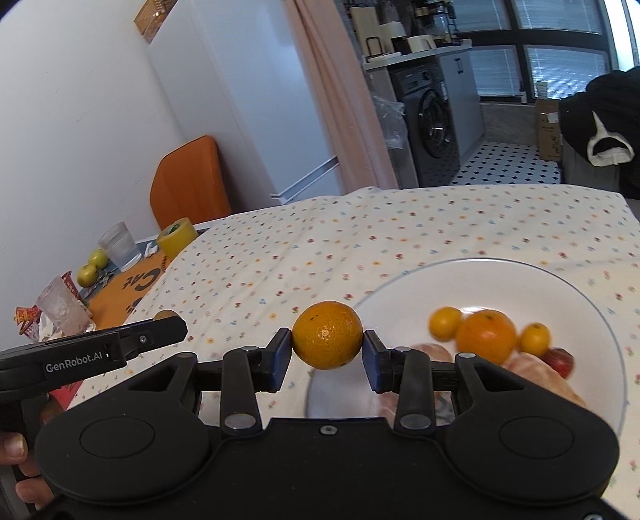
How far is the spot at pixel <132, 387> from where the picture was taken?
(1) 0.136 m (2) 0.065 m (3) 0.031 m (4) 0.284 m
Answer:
2
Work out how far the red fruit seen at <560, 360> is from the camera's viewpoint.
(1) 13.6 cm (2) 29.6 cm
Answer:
1
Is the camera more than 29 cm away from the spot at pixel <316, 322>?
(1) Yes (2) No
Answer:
2
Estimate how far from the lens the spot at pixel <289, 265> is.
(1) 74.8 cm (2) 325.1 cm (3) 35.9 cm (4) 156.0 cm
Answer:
3
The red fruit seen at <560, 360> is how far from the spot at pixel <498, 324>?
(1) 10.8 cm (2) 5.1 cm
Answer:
2
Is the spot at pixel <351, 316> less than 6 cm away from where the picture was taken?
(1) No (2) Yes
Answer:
1
